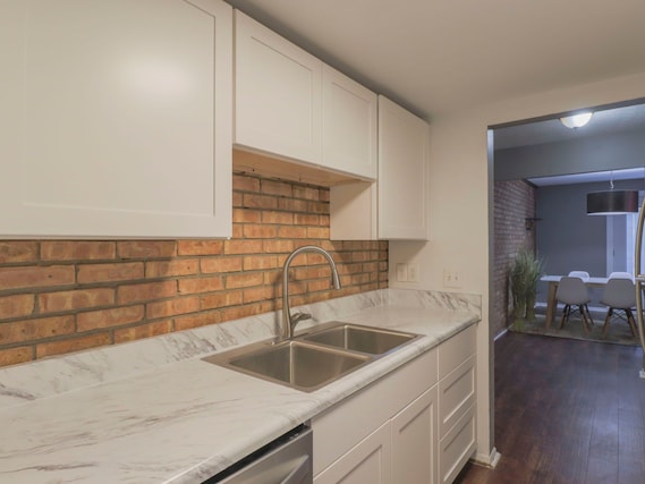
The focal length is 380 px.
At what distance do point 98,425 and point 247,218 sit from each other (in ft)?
3.05

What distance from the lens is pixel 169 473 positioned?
719 mm

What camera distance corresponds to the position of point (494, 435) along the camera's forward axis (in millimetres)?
2441

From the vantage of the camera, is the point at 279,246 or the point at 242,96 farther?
the point at 279,246

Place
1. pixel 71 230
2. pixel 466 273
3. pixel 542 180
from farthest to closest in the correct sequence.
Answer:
pixel 542 180 → pixel 466 273 → pixel 71 230

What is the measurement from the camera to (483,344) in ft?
7.24

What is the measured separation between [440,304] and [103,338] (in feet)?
6.04

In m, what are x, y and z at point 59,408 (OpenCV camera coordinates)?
(-0.68, 0.43, 1.00)

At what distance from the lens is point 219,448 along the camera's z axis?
80cm

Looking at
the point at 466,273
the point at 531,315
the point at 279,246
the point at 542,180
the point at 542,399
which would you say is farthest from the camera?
the point at 542,180

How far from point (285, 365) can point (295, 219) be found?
696 mm

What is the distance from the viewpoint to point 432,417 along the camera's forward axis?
1685 millimetres

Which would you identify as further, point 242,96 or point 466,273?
point 466,273

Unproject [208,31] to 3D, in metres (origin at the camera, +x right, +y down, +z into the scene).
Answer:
(-0.33, -0.62, 1.11)

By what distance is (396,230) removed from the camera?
2019 mm

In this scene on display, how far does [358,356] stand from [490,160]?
1.51 metres

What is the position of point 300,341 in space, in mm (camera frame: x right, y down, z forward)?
(-91, 428, 1617)

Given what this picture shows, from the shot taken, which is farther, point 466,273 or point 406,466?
point 466,273

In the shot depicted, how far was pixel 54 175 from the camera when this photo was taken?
822 millimetres

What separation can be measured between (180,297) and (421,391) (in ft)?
3.44

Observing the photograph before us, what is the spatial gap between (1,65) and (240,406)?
2.99 ft

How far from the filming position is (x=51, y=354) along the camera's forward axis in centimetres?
109

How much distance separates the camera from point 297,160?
1410 millimetres
